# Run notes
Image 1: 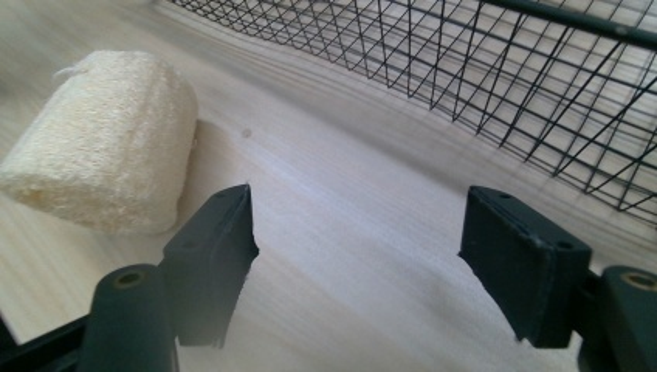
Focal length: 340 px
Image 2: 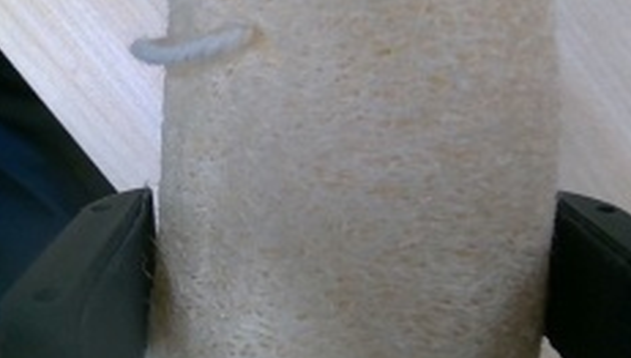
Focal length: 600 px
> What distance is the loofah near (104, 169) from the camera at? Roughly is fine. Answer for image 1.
13 cm.
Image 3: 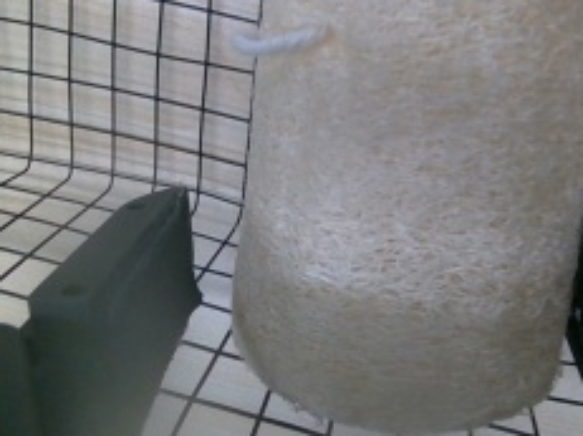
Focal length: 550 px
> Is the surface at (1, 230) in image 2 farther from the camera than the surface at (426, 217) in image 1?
Yes.
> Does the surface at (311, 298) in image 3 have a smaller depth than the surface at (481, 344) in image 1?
Yes.
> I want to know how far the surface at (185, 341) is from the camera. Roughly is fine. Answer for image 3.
18 cm.
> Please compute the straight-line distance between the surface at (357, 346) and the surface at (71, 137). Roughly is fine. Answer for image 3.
12 cm.
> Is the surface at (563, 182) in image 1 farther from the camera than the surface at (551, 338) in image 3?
Yes.
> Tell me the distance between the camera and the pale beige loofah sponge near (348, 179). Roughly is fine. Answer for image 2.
7 cm.
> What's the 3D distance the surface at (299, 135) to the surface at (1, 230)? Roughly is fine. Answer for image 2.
27 cm.
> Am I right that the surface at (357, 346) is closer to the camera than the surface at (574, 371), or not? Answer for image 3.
Yes.
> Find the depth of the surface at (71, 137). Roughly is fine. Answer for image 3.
17 cm.
